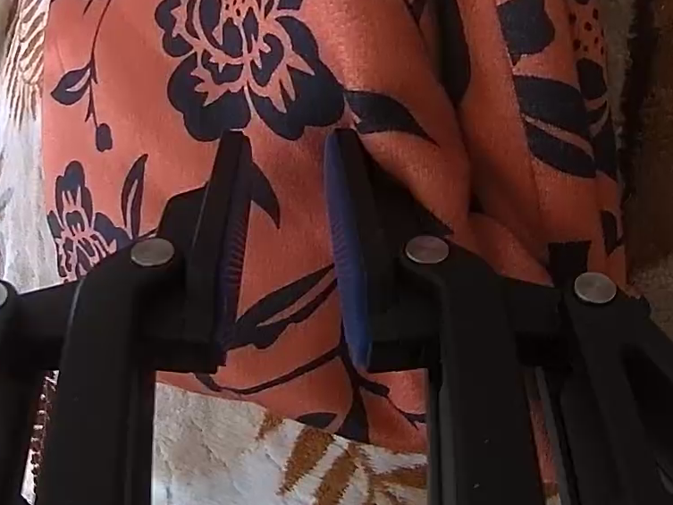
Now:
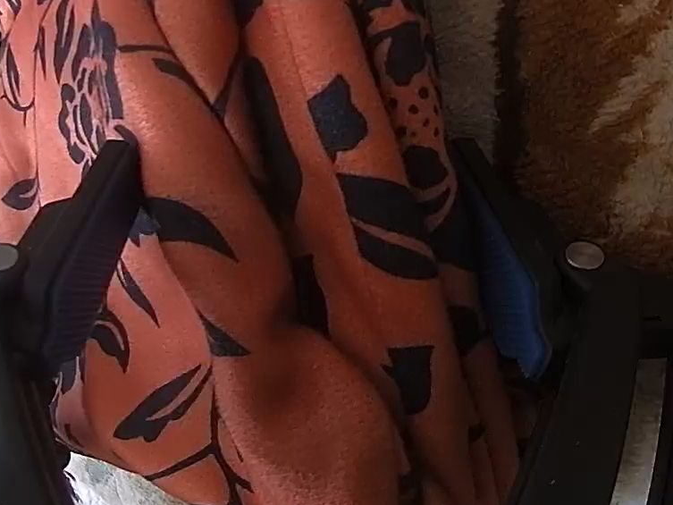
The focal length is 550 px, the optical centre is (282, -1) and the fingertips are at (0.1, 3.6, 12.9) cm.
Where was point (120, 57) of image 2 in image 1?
out of view
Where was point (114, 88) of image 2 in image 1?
out of view
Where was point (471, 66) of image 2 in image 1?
[610, 10]
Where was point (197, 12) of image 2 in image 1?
out of view
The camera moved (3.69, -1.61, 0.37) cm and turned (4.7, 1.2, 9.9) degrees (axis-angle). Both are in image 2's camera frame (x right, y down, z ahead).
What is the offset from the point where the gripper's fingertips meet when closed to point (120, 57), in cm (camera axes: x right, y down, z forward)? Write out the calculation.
Same point in image 1: out of view, so can't triangulate
Depth by eye ~ 11.3 cm
Right of the camera ~ -3.5 cm
Down from the camera ~ 1.2 cm
Offset = (right, down, depth) - fingertips = (-3.5, 1.2, 11.3) - (0.1, 3.6, 12.9) = (-3.6, -2.4, -1.6) cm
Between the fingers? no
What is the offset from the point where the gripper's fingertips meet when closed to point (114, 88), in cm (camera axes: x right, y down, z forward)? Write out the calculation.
Same point in image 1: out of view, so can't triangulate
Depth by eye ~ 11.4 cm
Right of the camera = (x - centre x) * depth / focal length = (114 - 282) * 11.4 / 550 = -3.5 cm
Down from the camera = (y - centre y) * depth / focal length = (88 - (-1)) * 11.4 / 550 = 1.8 cm
Offset = (right, down, depth) - fingertips = (-3.5, 1.8, 11.4) - (0.1, 3.6, 12.9) = (-3.6, -1.8, -1.5) cm
Between the fingers? no
